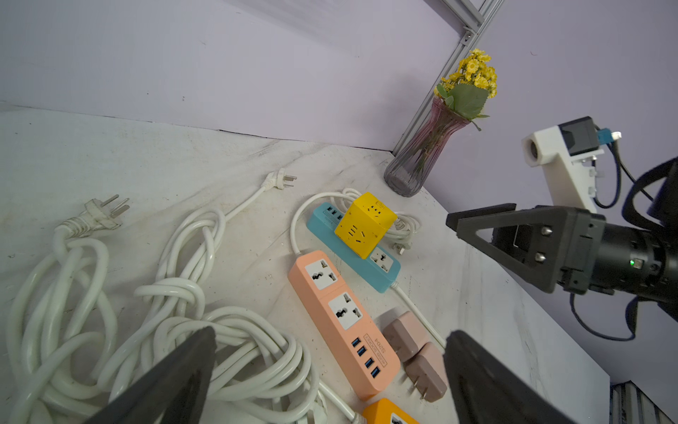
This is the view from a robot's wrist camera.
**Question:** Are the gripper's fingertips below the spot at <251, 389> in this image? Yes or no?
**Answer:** No.

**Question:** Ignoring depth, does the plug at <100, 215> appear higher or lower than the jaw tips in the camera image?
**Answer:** The plug at <100, 215> is higher in the camera image.

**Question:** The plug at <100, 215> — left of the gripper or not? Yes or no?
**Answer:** yes

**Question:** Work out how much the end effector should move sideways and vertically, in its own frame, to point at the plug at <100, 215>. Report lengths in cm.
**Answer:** The gripper should go 23.1 cm left and 2.3 cm down.

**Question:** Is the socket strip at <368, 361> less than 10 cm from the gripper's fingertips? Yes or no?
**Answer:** no

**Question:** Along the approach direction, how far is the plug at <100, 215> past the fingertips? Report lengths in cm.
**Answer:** That'd be 14.4 cm.

